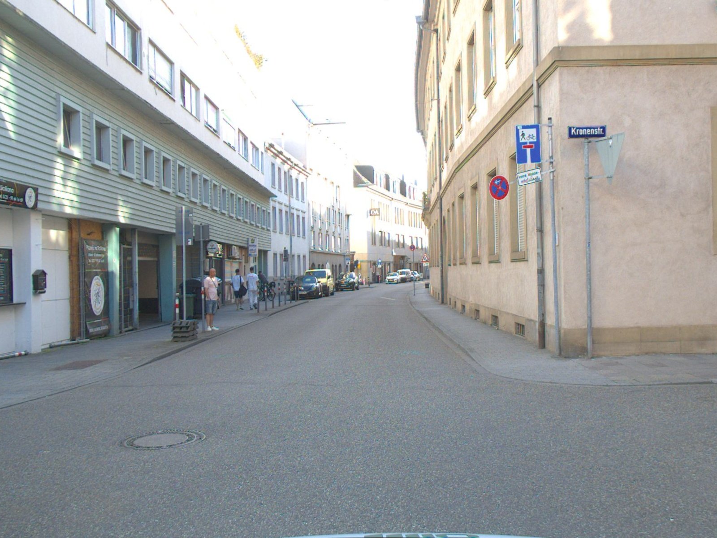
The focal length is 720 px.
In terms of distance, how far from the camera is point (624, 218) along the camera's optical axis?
1213 cm

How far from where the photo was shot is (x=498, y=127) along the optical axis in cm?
1743

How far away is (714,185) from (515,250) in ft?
16.1

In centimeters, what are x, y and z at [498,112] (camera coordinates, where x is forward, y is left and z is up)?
(1774, -345, 368)

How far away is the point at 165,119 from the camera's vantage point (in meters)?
23.1

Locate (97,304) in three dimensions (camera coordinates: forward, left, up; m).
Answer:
(19.40, 6.89, -0.88)

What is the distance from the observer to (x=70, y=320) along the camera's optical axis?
18.4m

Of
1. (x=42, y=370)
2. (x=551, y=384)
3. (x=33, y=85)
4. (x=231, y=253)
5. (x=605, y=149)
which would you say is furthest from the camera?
(x=231, y=253)

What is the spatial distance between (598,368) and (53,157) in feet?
40.2

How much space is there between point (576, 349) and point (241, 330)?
1162 cm

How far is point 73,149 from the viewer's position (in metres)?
17.5

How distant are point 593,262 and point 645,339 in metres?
1.48

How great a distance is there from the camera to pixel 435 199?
3956 centimetres

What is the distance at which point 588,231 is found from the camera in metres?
12.1

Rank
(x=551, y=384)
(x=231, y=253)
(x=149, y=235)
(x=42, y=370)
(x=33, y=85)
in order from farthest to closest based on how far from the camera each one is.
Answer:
(x=231, y=253)
(x=149, y=235)
(x=33, y=85)
(x=42, y=370)
(x=551, y=384)

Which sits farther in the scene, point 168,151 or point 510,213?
point 168,151

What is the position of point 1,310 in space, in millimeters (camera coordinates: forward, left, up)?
(14985, 7250, -812)

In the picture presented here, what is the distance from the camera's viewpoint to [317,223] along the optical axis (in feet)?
222

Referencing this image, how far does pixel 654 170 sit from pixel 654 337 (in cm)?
270

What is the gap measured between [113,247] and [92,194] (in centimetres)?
240

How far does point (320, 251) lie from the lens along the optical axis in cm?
6786

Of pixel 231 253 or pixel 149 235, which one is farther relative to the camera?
pixel 231 253

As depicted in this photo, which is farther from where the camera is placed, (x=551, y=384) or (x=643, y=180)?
(x=643, y=180)
